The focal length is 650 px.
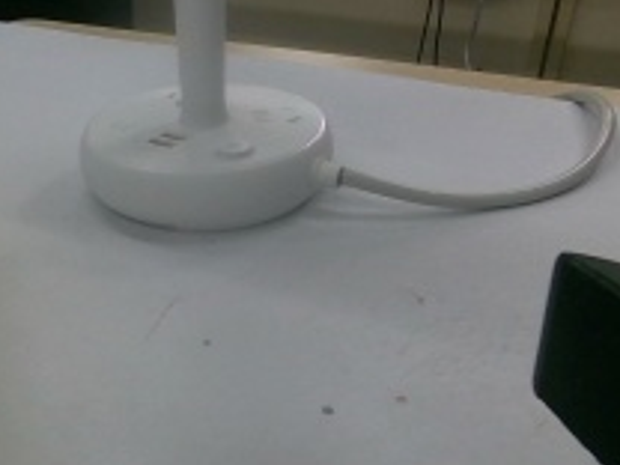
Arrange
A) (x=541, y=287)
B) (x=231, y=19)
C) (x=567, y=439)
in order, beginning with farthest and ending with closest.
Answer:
(x=231, y=19) → (x=541, y=287) → (x=567, y=439)

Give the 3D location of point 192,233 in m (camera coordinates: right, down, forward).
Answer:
(-0.050, 0.001, 0.269)

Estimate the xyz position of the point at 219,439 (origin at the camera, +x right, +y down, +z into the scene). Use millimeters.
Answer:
(-25, 57, 176)

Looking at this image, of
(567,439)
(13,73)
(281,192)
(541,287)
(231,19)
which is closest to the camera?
(567,439)

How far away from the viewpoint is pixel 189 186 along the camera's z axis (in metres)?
0.254

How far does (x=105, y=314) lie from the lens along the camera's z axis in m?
0.218

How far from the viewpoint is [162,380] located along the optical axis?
0.634 feet

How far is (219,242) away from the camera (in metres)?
0.264

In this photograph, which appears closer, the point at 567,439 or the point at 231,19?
the point at 567,439

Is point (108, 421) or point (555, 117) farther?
point (555, 117)

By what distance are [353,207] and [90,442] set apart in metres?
0.162

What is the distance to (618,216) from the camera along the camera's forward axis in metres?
0.297

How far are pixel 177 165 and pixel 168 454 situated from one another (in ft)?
0.409

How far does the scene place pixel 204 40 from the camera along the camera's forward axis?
27.2 centimetres

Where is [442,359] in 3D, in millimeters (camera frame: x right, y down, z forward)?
(39, 39, 211)

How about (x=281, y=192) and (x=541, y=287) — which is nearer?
(x=541, y=287)

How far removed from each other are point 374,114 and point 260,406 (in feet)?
0.793

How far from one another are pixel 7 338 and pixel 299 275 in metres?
0.107

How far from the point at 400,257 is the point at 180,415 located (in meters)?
0.113

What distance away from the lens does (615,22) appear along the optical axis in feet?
4.584

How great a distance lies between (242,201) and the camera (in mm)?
262

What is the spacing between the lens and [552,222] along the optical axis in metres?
0.290

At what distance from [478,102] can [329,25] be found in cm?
126.9
